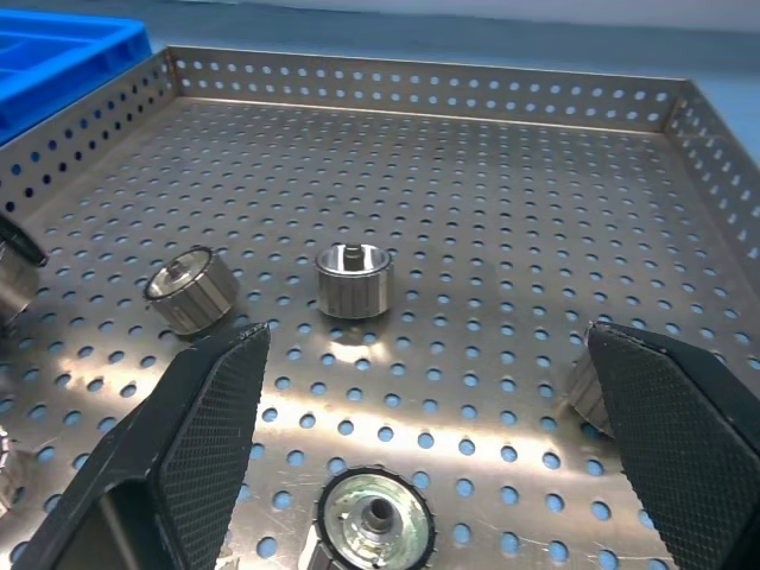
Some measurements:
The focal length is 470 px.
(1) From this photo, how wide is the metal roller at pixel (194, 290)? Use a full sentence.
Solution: The metal roller at pixel (194, 290) is approximately 3.5 centimetres in width.
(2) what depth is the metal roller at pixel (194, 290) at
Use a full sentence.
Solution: The metal roller at pixel (194, 290) has a depth from the camera of 20.5 centimetres.
